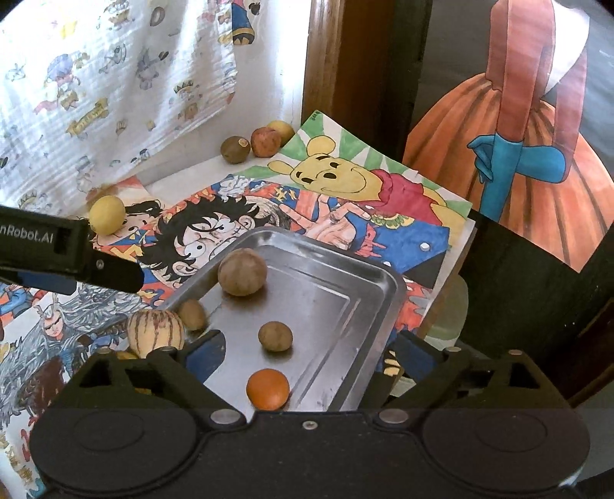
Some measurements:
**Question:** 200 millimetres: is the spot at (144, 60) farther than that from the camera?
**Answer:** yes

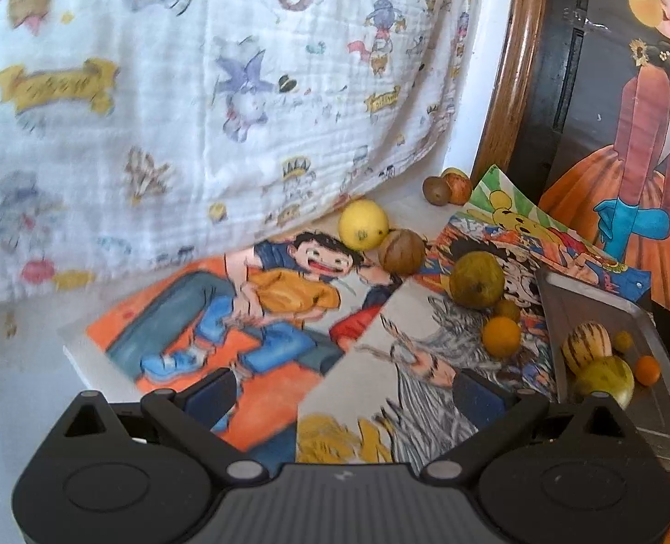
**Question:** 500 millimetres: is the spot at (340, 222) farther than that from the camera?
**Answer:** no

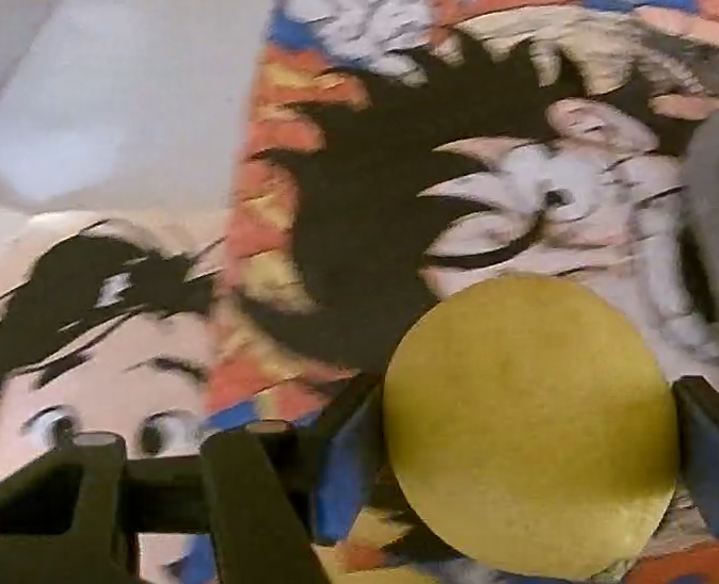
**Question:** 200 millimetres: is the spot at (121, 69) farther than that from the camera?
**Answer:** yes

